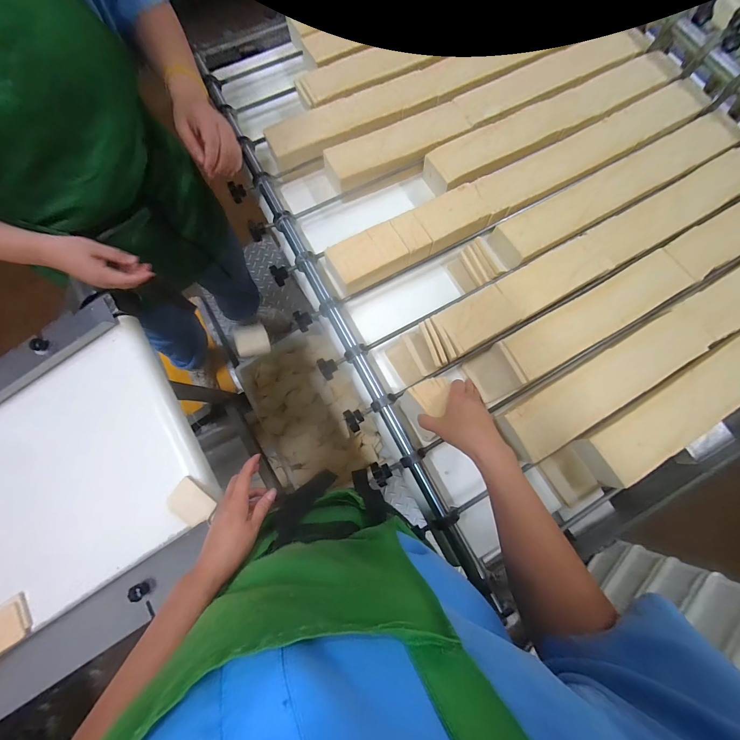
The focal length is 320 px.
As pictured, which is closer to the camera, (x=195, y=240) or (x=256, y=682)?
(x=256, y=682)

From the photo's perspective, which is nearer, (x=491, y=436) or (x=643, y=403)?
(x=491, y=436)

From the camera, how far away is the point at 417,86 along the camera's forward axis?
0.628 meters

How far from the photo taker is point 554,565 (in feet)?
1.007

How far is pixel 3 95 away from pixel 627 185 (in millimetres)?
946

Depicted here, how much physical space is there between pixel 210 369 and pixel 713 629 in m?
1.904

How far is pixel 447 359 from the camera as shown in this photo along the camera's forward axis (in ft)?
1.636

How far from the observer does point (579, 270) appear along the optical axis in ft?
1.714

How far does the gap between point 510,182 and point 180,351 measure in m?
1.113

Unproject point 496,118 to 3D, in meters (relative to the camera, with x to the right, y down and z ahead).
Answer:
(0.242, -0.482, 0.612)

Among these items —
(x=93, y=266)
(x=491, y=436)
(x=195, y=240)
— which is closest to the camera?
(x=491, y=436)

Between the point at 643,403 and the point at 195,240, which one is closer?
the point at 643,403

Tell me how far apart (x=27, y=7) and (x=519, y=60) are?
79.3 centimetres

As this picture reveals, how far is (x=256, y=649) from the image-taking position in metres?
0.169

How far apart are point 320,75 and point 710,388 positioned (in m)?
0.875

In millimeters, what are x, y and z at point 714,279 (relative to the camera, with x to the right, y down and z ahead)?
(558, -147, 516)

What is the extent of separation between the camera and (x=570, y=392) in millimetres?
474

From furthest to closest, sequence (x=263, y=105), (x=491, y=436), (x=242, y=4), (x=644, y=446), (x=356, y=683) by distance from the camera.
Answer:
(x=242, y=4), (x=263, y=105), (x=644, y=446), (x=491, y=436), (x=356, y=683)

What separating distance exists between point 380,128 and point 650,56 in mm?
560

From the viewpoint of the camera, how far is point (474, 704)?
0.145 meters

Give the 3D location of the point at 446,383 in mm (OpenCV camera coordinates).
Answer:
(115, 21, 478)

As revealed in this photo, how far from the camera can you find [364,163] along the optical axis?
591mm

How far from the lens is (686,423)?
451 mm
